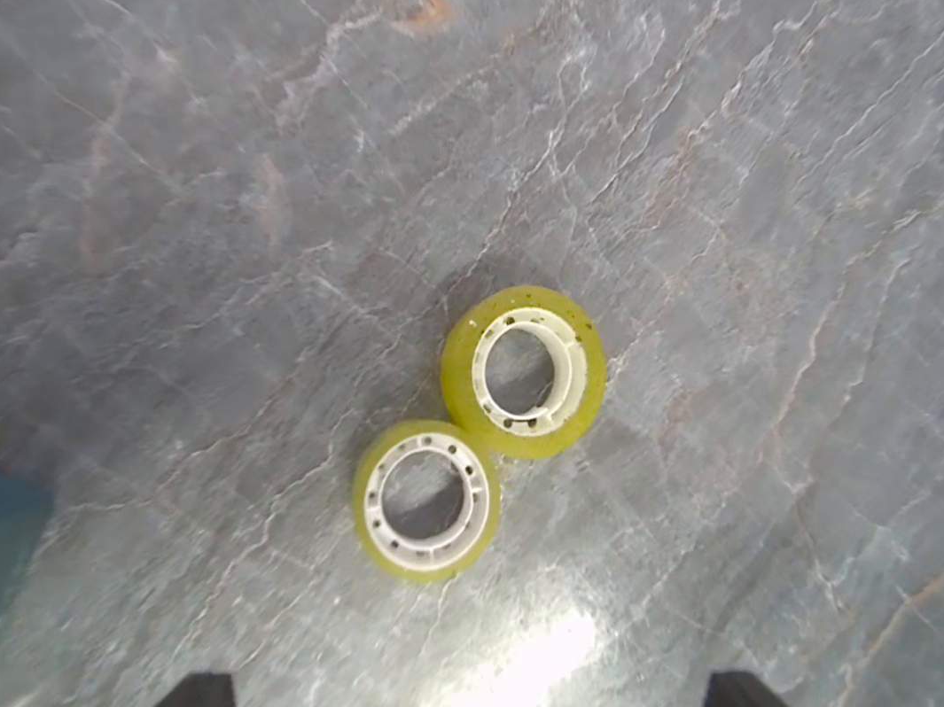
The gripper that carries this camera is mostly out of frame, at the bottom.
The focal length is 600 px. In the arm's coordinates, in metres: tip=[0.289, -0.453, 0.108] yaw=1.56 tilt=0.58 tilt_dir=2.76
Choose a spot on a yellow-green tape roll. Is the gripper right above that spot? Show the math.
Yellow-green tape roll: at (536, 313)
Spot straight below the gripper: (398, 579)
Offset right in the picture ≈ 0.040 m
Offset up in the picture ≈ 0.070 m
Picture right, in the arm's axes = (cos(yaw), sin(yaw)) = (cos(1.56), sin(1.56)) = (0.011, 1.000)
Picture up, in the arm's axes = (-sin(yaw), cos(yaw)) = (-1.000, 0.011)
Move = offset right × picture right + offset up × picture up = 0.040 × (0.011, 1.000) + 0.070 × (-1.000, 0.011) = (-0.070, 0.041) m
Goal = tip + move = (0.289, -0.453) + (-0.070, 0.041) = (0.219, -0.412) m
Distance to move = √((-0.070)² + 0.041²) = 0.081 m
Lined up (within 0.02 m)? 0.081 ≥ 0.02, so no
